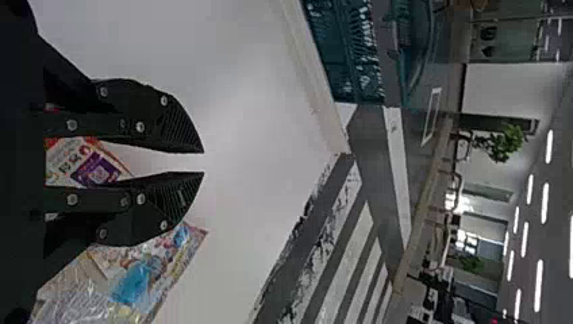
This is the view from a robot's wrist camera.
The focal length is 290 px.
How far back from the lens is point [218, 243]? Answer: about 42.4 centimeters
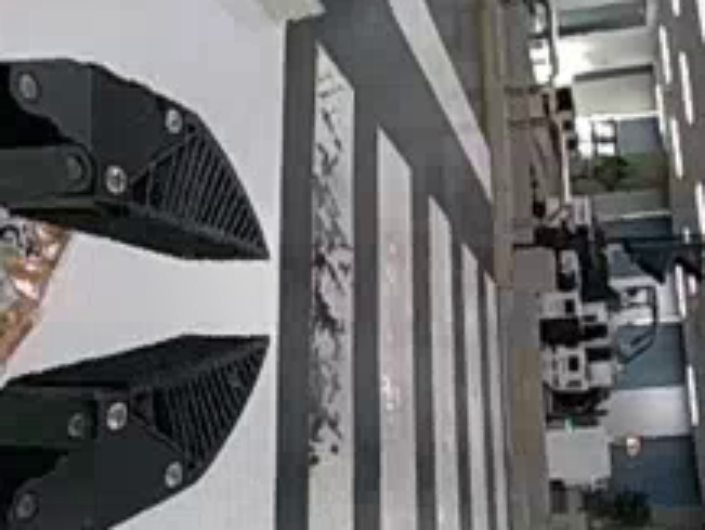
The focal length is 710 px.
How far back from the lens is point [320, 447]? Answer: about 253.6 centimeters
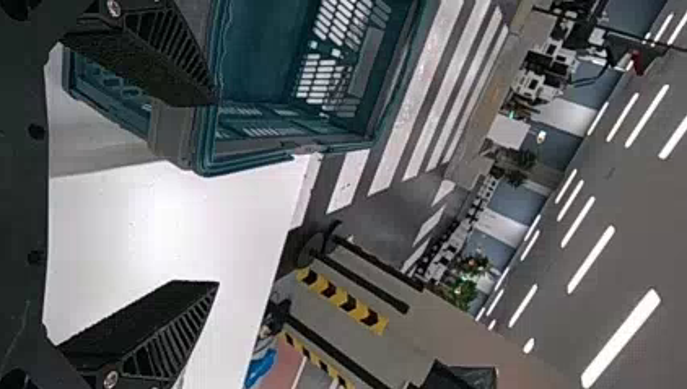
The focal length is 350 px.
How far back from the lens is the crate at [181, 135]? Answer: about 22.2 centimeters
